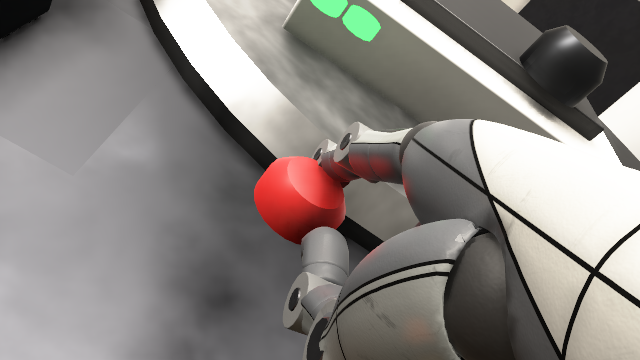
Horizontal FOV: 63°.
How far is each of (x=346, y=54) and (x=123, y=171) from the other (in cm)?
18.2

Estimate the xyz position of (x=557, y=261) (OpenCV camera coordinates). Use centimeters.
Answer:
(3.2, 1.1, 7.0)

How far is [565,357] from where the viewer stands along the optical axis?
6.4cm

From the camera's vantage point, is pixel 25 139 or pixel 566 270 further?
pixel 25 139

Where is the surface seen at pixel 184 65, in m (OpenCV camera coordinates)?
(-0.079, -0.067, 0.307)

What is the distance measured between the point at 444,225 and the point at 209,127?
0.22 metres

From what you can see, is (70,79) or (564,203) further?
(70,79)

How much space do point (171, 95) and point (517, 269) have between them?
0.826ft

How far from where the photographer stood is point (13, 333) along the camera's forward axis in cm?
16.9

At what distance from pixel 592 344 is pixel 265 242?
208 millimetres

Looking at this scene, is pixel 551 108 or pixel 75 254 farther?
pixel 551 108

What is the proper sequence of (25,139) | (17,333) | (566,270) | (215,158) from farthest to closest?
(215,158)
(25,139)
(17,333)
(566,270)

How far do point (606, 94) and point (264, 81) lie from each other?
6.042 ft

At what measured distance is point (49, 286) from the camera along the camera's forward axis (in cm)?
18.5

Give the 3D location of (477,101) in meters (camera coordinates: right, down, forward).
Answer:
(0.110, -0.055, 0.366)

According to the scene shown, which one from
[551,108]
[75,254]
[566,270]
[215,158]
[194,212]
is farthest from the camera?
[551,108]

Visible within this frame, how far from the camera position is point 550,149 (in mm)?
94

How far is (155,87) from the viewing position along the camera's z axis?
290 millimetres

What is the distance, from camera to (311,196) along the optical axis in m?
0.19

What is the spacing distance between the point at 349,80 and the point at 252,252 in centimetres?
16.0

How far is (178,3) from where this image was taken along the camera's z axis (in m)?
0.32

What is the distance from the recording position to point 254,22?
0.34 m

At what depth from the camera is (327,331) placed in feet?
0.39
